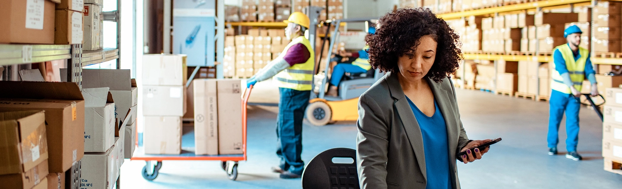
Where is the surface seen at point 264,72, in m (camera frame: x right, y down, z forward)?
(-0.44, -0.20, 4.77)

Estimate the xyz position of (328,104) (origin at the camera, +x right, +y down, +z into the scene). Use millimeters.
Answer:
(287, 156, 8273)

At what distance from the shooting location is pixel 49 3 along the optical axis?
168 centimetres

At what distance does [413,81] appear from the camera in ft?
6.38

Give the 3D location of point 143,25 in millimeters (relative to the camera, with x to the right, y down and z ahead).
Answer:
(-2142, -877, 6434)

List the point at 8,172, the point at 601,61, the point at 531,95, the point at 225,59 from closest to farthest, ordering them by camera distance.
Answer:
the point at 8,172 → the point at 601,61 → the point at 531,95 → the point at 225,59

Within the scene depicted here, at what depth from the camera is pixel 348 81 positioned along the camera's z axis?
8336mm

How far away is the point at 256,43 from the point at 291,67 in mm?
12732

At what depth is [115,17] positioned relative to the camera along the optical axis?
2.94 metres

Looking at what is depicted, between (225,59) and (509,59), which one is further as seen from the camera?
(225,59)

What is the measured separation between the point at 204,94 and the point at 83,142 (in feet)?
9.20

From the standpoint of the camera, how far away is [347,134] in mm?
7469

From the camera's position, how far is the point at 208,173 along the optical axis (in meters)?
5.02

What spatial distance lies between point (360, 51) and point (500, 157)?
3.70m

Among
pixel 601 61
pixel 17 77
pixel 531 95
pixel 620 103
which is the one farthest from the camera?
pixel 531 95

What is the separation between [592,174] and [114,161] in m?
4.67

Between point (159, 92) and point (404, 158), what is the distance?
10.9 feet

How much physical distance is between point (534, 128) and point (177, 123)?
18.7ft

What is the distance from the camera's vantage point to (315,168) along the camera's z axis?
2098mm

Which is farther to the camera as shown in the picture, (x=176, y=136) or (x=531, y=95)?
(x=531, y=95)

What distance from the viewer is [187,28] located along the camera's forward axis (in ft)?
25.8

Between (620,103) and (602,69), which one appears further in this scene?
(602,69)

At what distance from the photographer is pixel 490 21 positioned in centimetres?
1298
